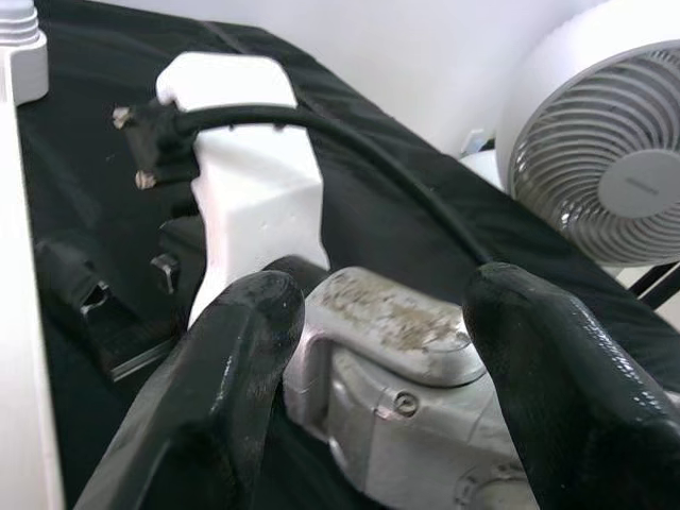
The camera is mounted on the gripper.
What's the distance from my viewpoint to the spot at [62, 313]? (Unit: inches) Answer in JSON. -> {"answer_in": 7.0}
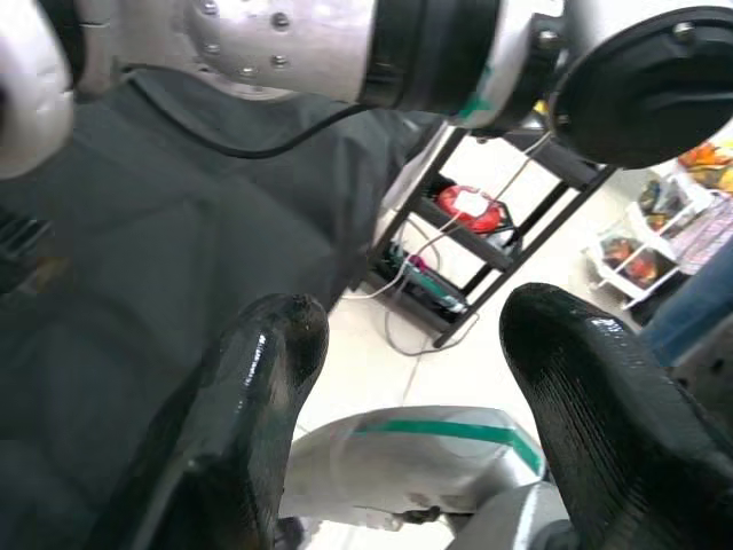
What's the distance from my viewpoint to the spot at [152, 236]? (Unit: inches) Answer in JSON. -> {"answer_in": 9.5}
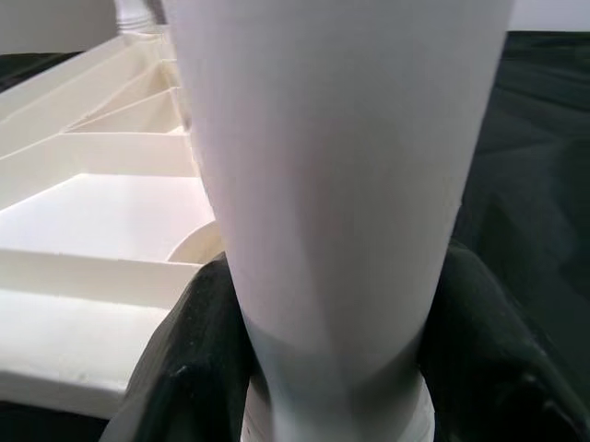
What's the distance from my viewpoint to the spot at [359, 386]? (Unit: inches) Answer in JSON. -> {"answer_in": 2.5}
